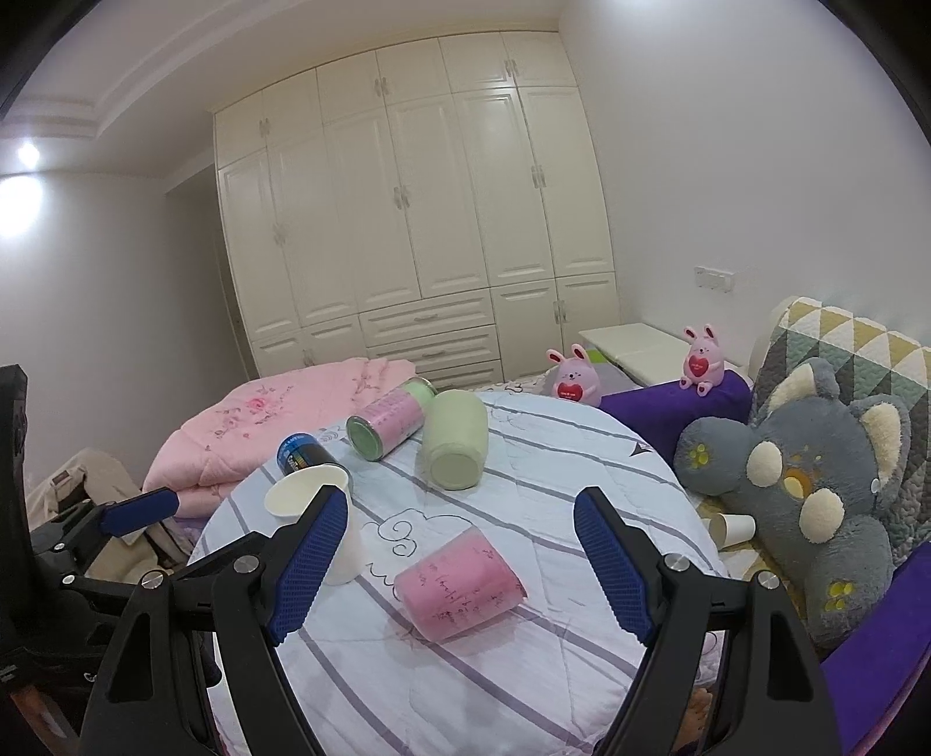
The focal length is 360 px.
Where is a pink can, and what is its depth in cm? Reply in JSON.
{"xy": [393, 418], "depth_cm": 45.9}
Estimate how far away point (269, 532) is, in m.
0.339
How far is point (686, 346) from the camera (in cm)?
131.3
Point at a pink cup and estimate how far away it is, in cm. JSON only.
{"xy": [464, 584], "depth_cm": 19.4}
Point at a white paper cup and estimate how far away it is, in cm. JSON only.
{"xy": [725, 528], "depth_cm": 50.6}
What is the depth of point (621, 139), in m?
1.350
